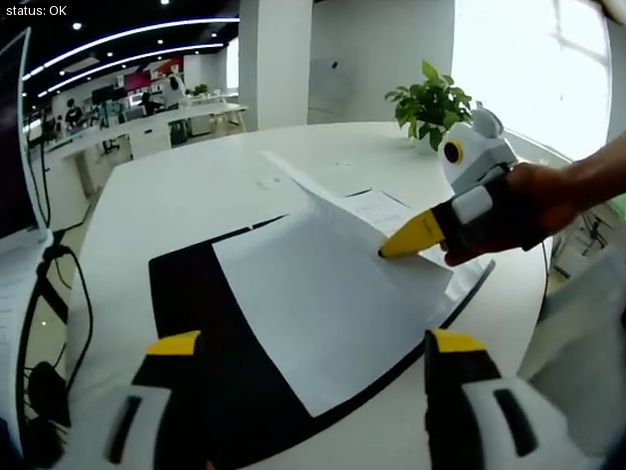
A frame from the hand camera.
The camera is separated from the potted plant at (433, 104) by seventy-five centimetres.
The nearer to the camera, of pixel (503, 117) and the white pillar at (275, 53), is pixel (503, 117).
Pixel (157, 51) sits four hundred eight centimetres from the camera.
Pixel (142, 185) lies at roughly fifty-six centimetres from the camera.
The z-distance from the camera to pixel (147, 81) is three hundred nineteen centimetres.
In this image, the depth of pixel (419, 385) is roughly nineteen centimetres.
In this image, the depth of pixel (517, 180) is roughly sixteen centimetres.
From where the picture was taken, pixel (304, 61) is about two hundred forty-five centimetres away.
